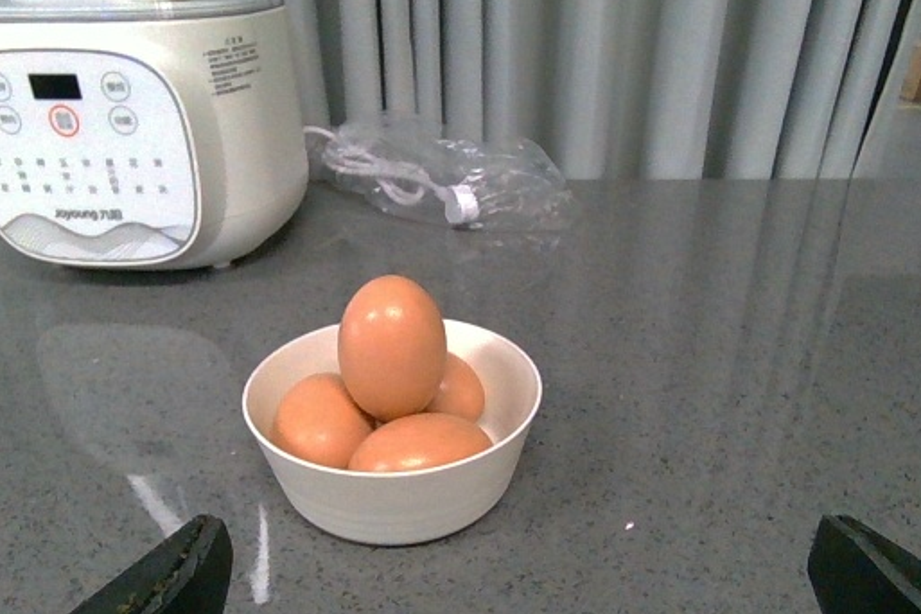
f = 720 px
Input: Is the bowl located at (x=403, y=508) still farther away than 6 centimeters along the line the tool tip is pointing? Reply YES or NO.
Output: YES
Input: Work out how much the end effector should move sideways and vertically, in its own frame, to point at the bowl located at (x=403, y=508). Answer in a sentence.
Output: It's 2.4 centimeters left and 9.8 centimeters down in the gripper's frame.
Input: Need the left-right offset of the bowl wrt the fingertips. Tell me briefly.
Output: Estimate: 2.4 centimeters left.
